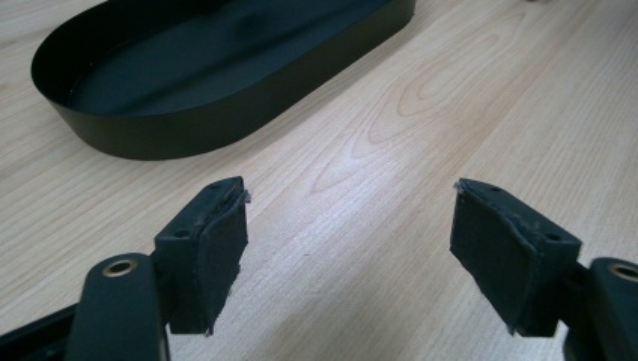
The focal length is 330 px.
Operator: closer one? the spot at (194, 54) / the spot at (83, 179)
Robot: The nearer one is the spot at (83, 179).
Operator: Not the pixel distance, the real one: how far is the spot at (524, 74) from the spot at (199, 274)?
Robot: roughly 236 mm
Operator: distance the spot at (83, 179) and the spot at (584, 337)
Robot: My estimate is 204 mm.
